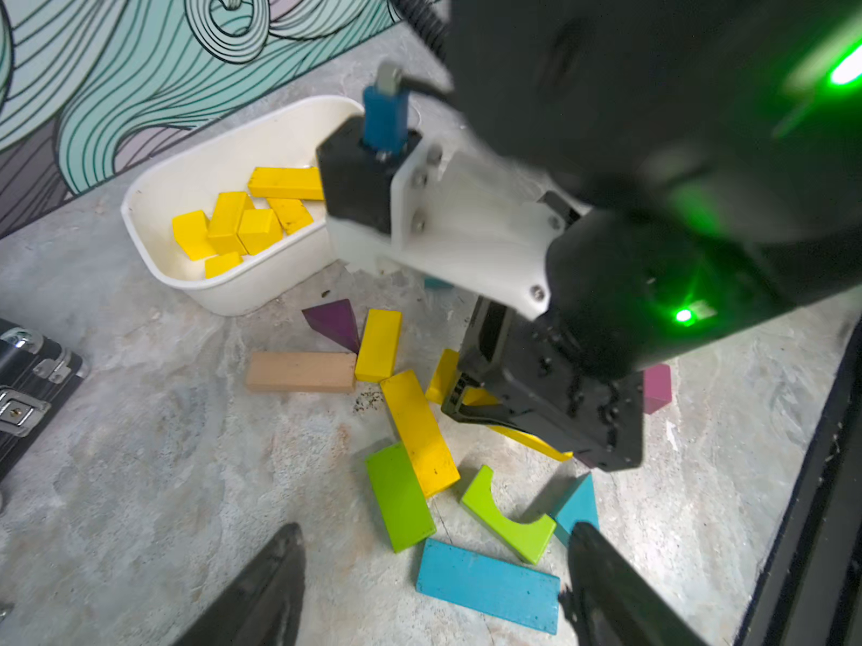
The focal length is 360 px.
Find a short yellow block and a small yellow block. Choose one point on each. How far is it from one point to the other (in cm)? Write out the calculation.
Short yellow block: at (275, 182), depth ≈ 38.2 cm
Small yellow block: at (375, 359), depth ≈ 30.5 cm
Difference across the image ≈ 20.6 cm
Depth difference = 38.2 - 30.5 = 7.7 cm
Total distance = √(difference across the image² + depth difference²) = √(20.6² + 7.7²) = 22.0 cm
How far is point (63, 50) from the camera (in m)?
0.385
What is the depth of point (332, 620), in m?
0.237
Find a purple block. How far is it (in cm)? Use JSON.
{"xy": [332, 319], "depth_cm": 30.8}
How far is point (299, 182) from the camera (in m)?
0.381
